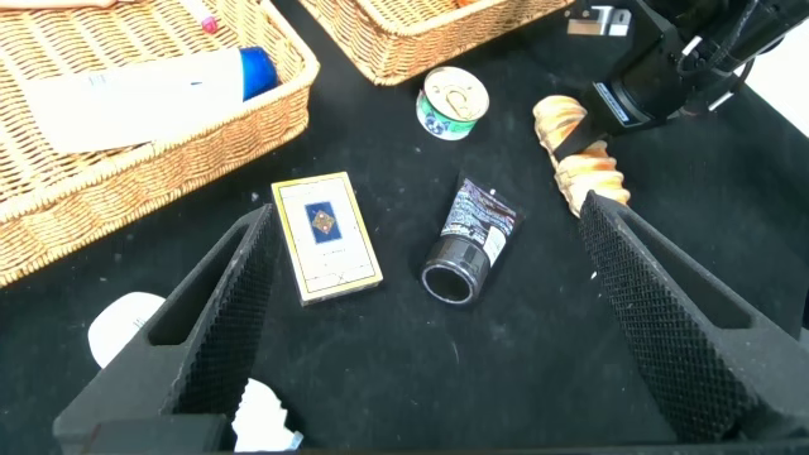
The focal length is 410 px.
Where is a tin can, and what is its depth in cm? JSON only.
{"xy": [451, 101], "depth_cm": 37.7}
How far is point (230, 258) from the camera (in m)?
0.095
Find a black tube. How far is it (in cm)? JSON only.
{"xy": [470, 240], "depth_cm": 31.4}
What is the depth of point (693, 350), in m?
0.080
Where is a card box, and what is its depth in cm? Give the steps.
Location: (326, 236)
Edge pixels: (310, 178), (342, 293)
Size in the image = √((342 - 310)² + (293 - 178)²) = 119 px
Real size ≈ 9.6 cm
Depth = focal length · real size / size in the image = 410 · 9.6 / 119 = 33.1 cm
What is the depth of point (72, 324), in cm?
25.7
